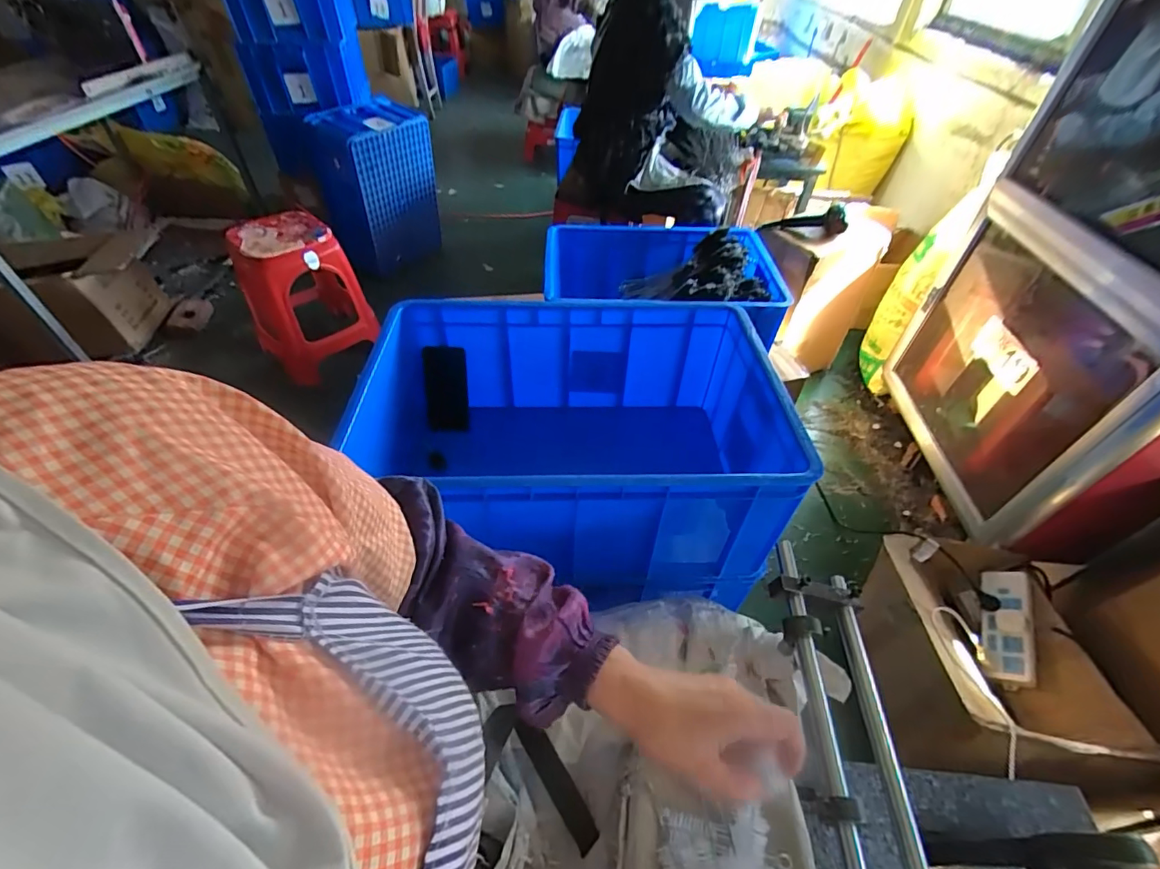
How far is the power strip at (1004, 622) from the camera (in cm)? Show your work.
Edges: (1008, 570), (1008, 685)
True size ≈ 22.8 cm
Size in the image = 685 − 570 = 115 px
Focal length ≈ 490 px
Distance = focal length × true size ÷ size in the image = 490 × 22.8 ÷ 115 = 97.1 cm
